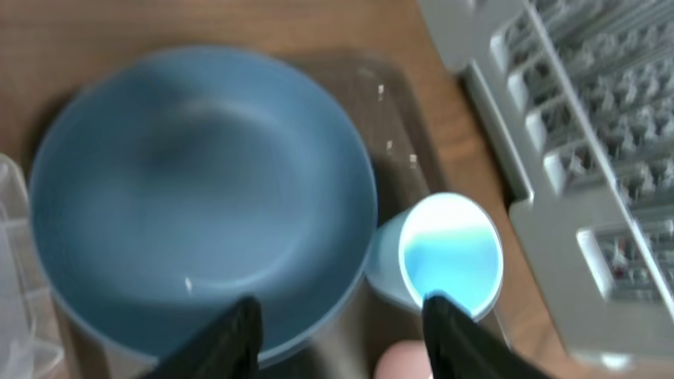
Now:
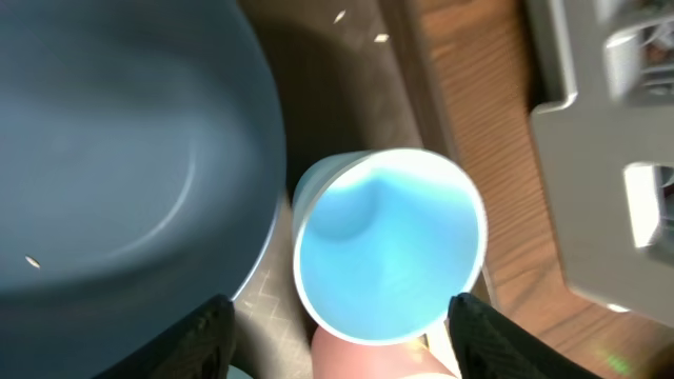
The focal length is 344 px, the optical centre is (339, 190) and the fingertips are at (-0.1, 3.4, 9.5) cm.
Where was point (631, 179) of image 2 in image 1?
[582, 243]
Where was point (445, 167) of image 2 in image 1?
[472, 212]
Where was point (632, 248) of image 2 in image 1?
[599, 297]
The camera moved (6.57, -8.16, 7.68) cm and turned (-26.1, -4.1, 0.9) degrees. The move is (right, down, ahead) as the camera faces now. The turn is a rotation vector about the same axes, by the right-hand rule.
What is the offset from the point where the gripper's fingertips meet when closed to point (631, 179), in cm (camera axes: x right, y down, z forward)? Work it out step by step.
Same point in image 1: (582, 243)
Lens distortion: small
Corrected for the turn = (582, 243) rotated by (26.1, 4.1, -0.9) degrees = (631, 76)
Disparity in y = 76 - 179 = -103 px
Pixels from centre = 76 - 190 = -114 px
Depth = (focal length · move down - pixels from centre · move ahead) / disparity = (344 · (-8.16) - (-114) · 7.68) / (-103) = (-2807.04 - (-875.52)) / (-103) = -1931.52 / (-103) = 18.8 cm
Right of the camera ≈ 16.2 cm
Down from the camera ≈ -0.6 cm
From the fingertips = (right, down, depth) - fingertips = (16.2, -0.6, 18.8) - (-0.1, 3.4, 9.5) = (16.3, -4.0, 9.3) cm
If I closed now, would that point be between the fingertips? no
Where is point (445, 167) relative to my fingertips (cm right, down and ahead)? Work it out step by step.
Same point in image 1: (472, 212)
Lens distortion: small
Corrected for the turn = (472, 212) rotated by (26.1, 4.1, -0.9) degrees = (513, 43)
Disparity in y = 43 - 167 = -124 px
Pixels from centre = 43 - 190 = -147 px
Depth = (focal length · move down - pixels from centre · move ahead) / disparity = (344 · (-8.16) - (-147) · 7.68) / (-124) = (-2807.04 - (-1128.96)) / (-124) = -1678.08 / (-124) = 13.5 cm
Right of the camera = (x - centre x) · depth / focal length = (445 - 339) · 13.5 / 344 = 4.2 cm
Down from the camera = (y - centre y) · depth / focal length = (167 - 190) · 13.5 / 344 = -0.9 cm
From the fingertips = (right, down, depth) - fingertips = (4.2, -0.9, 13.5) - (-0.1, 3.4, 9.5) = (4.3, -4.3, 4.0) cm
If I closed now, would that point be between the fingertips? no
